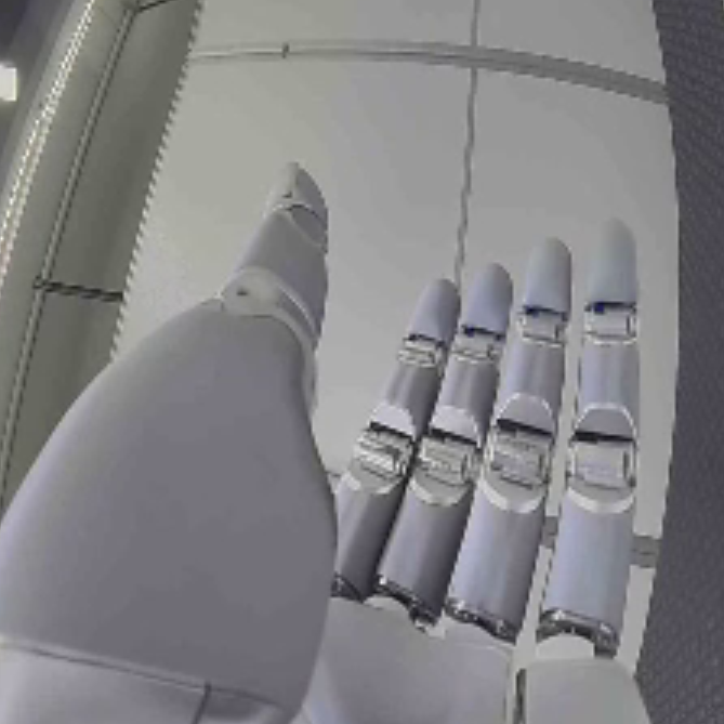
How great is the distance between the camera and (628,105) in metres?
0.83

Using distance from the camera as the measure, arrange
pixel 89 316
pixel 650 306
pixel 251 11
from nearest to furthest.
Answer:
pixel 650 306, pixel 251 11, pixel 89 316

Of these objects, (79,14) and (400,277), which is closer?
(400,277)

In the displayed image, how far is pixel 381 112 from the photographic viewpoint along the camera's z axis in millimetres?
961

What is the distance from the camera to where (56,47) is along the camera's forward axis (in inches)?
49.14

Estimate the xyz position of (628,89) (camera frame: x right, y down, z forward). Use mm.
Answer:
(613, -470, 835)

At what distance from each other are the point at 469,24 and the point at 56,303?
64.58 inches

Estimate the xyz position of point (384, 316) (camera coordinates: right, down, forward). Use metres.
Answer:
(0.047, -0.075, 0.915)

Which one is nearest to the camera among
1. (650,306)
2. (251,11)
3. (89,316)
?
(650,306)

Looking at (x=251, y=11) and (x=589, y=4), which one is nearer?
(x=589, y=4)

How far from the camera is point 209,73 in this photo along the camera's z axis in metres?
1.09

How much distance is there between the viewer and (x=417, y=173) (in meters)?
0.93

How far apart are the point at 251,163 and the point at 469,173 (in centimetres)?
52.1

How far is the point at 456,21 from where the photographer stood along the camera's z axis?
0.94 meters

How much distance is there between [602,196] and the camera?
0.83m

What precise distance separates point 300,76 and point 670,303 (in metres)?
0.94

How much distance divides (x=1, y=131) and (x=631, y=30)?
2086 millimetres

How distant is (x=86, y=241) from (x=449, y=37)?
1419 millimetres

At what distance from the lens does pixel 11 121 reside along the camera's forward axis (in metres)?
1.27

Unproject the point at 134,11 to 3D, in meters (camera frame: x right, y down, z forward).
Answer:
(-0.976, -1.282, 1.563)

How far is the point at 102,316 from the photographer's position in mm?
1424

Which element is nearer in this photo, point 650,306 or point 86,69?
point 650,306

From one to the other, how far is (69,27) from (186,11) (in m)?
0.48
